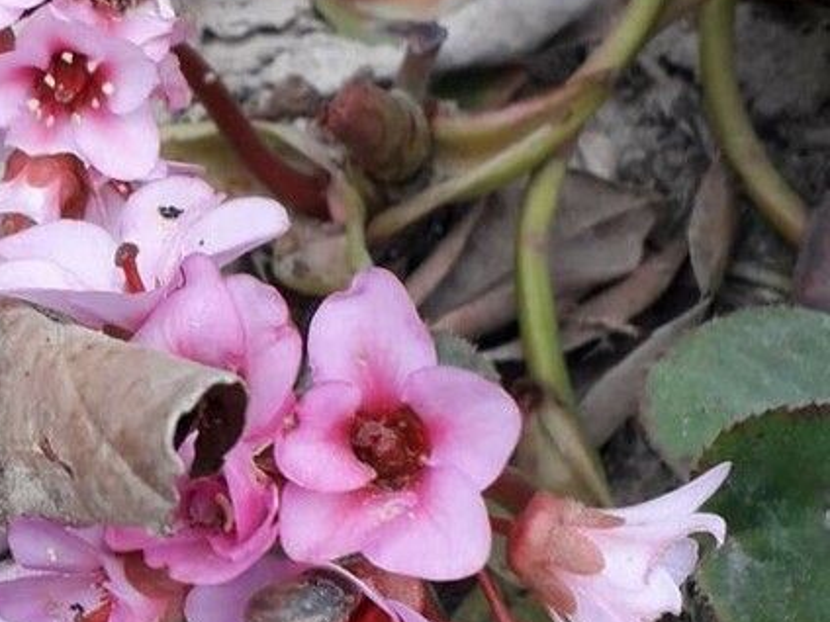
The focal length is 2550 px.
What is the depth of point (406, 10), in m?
0.355
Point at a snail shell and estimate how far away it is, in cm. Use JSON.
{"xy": [302, 611], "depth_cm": 21.5}
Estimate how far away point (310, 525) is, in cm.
21.3
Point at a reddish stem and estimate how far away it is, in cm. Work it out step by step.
Location: (251, 141)
Endpoints: (175, 47), (323, 218)
Apparent size = sqrt((323 - 175)^2 + (218 - 47)^2) = 226 px
Actual size: about 2.7 cm
Depth = focal length * actual size / apparent size = 2550 * 2.7 / 226 = 30.5 cm
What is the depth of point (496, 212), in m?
0.328
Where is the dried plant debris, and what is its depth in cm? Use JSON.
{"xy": [83, 419], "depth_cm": 20.6}
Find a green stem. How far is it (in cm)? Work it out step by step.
Location: (541, 282)
Endpoints: (537, 171), (545, 386)
Apparent size = sqrt((545 - 537)^2 + (386 - 171)^2) = 215 px
Actual size: about 2.6 cm
Depth = focal length * actual size / apparent size = 2550 * 2.6 / 215 = 30.8 cm
